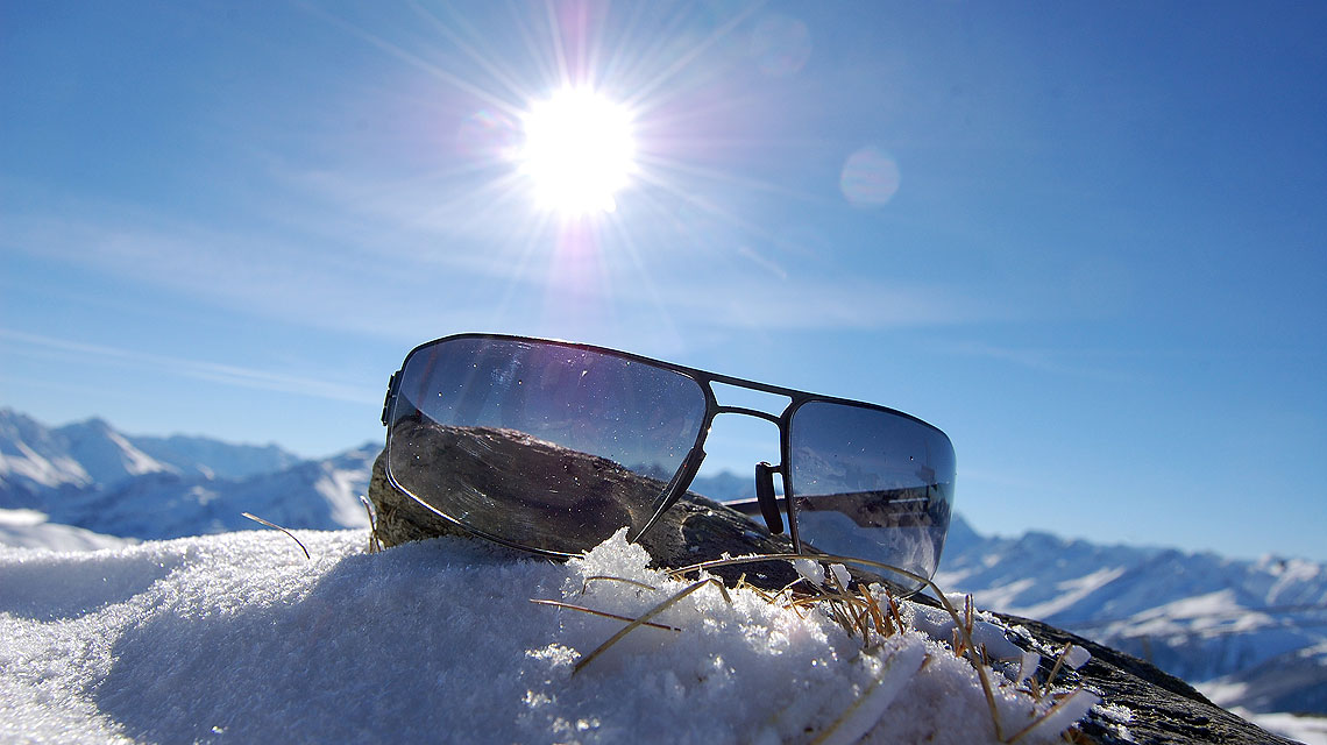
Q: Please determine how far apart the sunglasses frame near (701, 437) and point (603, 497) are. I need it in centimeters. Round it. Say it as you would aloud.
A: three centimetres
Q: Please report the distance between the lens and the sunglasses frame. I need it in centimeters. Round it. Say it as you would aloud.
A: twenty centimetres
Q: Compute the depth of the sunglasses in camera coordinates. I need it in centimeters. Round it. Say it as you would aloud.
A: nineteen centimetres
